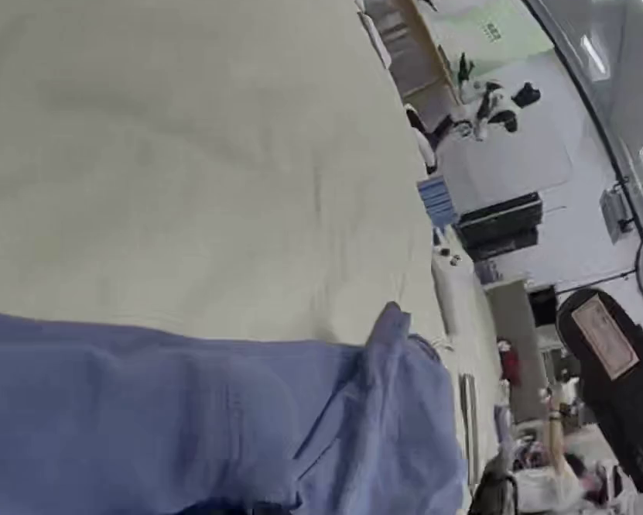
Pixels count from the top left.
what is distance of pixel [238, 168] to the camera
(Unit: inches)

The camera is 7.6 inches from pixel [238, 168].

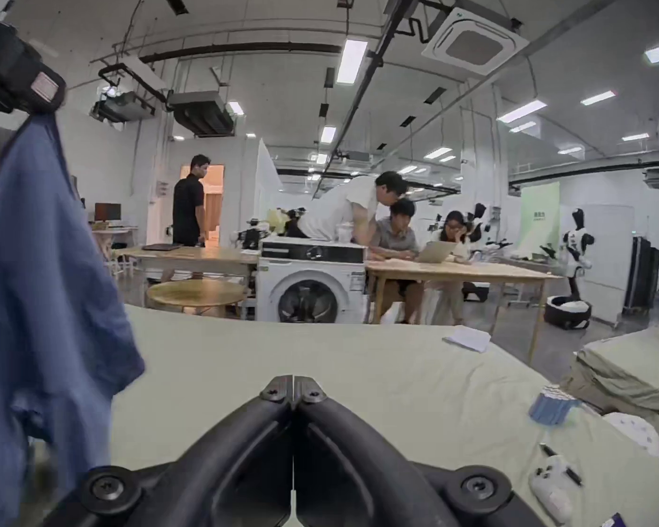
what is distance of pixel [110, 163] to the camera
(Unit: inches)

The camera is 166.2 inches from pixel [110, 163].

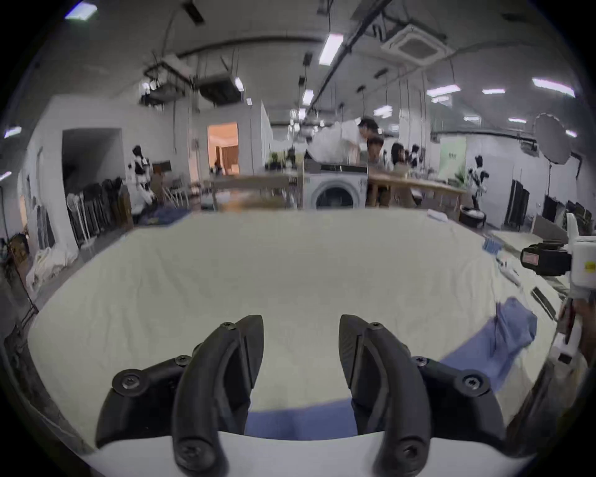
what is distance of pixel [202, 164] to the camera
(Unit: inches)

The camera is 212.3 inches from pixel [202, 164].

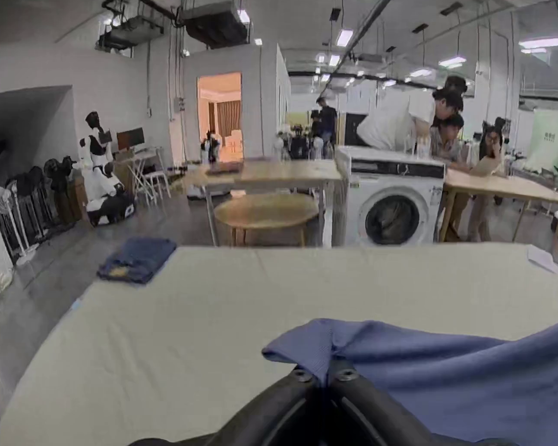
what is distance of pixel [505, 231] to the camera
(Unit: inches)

The camera is 87.4 inches from pixel [505, 231].

